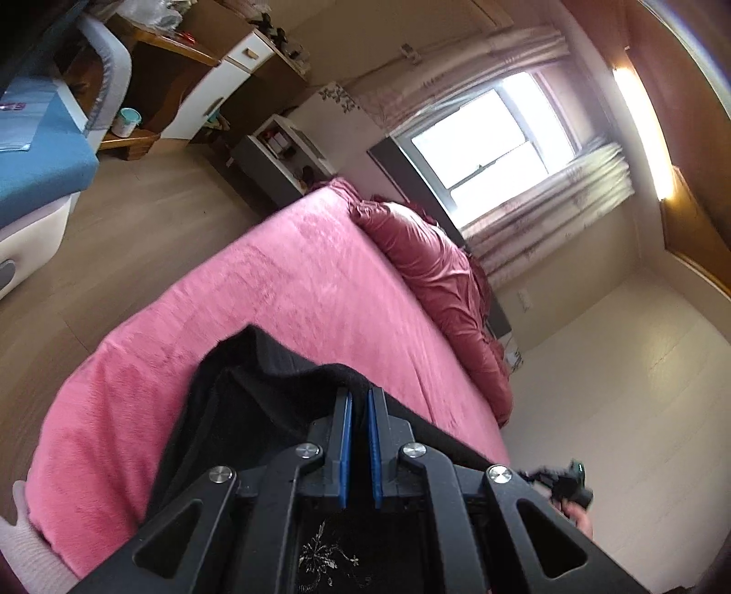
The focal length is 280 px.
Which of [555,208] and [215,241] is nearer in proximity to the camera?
[215,241]

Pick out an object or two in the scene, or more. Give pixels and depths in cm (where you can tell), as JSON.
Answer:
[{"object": "crumpled dark-pink quilt", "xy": [439, 270], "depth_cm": 135.7}, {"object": "low shelf", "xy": [279, 151], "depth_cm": 147.9}, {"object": "pink bed", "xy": [297, 293], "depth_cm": 47.2}, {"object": "blue-topped seat", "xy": [37, 151]}, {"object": "window", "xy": [494, 137]}]

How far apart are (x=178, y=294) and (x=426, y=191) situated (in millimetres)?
1864

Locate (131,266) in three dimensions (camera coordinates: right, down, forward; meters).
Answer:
(-0.717, -0.173, 0.661)

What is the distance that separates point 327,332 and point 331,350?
0.038 metres

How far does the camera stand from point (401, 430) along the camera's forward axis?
0.300ft

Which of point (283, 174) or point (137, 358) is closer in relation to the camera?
point (137, 358)

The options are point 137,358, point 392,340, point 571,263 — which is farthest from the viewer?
point 571,263

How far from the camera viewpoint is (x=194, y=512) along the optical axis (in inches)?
1.98

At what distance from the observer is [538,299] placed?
7.741 ft

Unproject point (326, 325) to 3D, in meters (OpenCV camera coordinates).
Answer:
(-0.058, 0.007, 0.488)

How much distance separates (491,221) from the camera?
1915 mm

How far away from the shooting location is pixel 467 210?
2.031 meters

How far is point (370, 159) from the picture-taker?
1683 mm

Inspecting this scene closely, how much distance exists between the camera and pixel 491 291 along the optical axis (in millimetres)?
2197

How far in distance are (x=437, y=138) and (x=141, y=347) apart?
230.7cm

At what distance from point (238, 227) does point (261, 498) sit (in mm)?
1445

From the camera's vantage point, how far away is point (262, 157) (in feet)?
4.526
